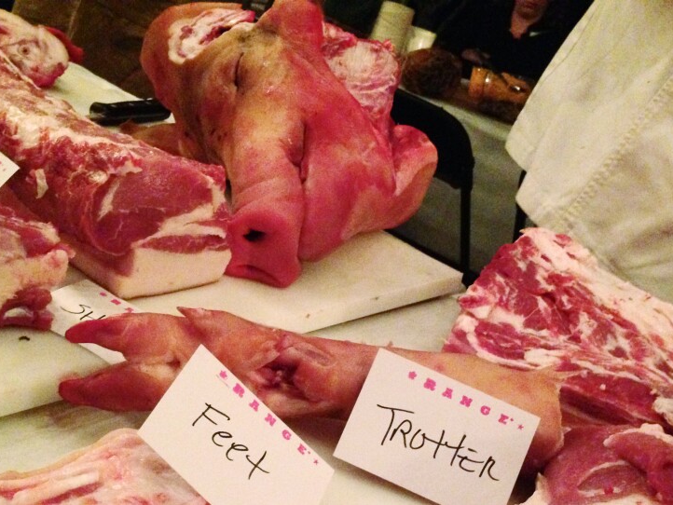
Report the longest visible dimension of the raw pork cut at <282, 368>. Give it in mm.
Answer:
288 millimeters
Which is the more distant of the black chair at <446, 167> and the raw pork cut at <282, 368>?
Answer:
The black chair
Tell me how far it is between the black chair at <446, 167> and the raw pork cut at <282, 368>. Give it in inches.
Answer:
22.1 inches
